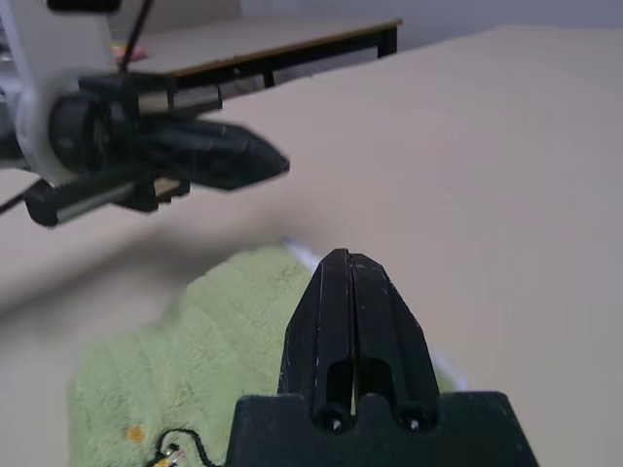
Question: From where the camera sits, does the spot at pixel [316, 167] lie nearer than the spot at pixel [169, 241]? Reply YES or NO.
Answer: NO

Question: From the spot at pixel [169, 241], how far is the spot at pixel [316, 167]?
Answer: 6.6in

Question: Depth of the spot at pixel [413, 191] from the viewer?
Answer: 13.2in

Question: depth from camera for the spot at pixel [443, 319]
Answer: 8.4in

